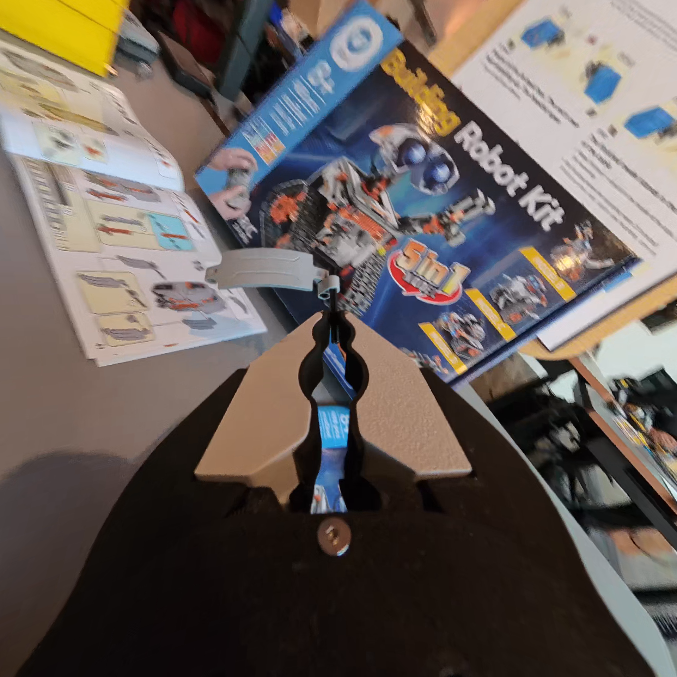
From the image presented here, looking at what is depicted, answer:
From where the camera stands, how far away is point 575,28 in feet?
0.857

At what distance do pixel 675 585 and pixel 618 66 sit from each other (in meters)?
2.409

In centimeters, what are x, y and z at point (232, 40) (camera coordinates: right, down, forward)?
(-19.1, -53.7, 51.2)

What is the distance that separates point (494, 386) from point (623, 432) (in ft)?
4.329

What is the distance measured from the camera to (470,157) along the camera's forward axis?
221 millimetres

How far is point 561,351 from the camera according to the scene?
0.877ft

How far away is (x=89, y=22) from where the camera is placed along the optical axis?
0.299 meters

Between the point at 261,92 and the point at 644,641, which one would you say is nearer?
the point at 644,641

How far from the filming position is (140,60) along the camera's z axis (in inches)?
16.85

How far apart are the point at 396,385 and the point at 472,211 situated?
0.192m

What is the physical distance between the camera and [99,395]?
0.513ft

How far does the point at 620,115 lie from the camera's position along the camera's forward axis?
0.822ft

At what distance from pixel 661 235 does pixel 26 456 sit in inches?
17.81

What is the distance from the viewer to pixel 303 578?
0.045 meters

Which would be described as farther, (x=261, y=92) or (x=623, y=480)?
(x=261, y=92)

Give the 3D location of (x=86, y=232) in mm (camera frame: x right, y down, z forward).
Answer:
(-181, -76, 204)

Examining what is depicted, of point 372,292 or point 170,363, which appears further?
point 372,292
